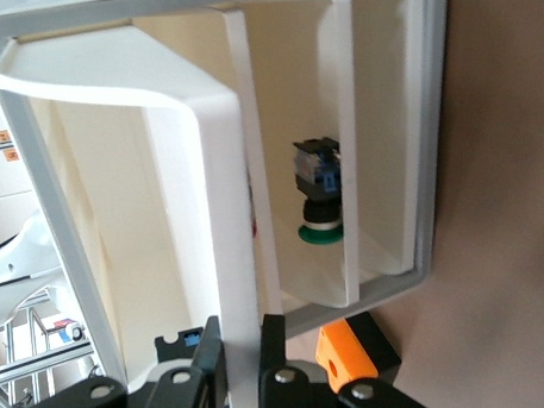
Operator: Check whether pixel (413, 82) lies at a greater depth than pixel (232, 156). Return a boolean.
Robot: True
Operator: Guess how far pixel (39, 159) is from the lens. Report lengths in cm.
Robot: Roughly 25.6 centimetres
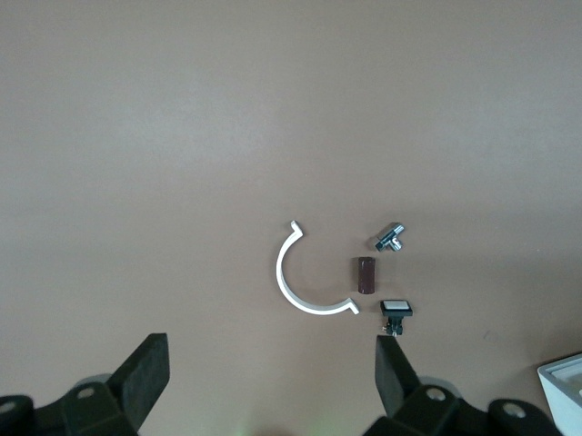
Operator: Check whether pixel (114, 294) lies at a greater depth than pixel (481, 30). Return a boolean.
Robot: True
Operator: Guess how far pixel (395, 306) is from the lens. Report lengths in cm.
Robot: Roughly 61.9 centimetres
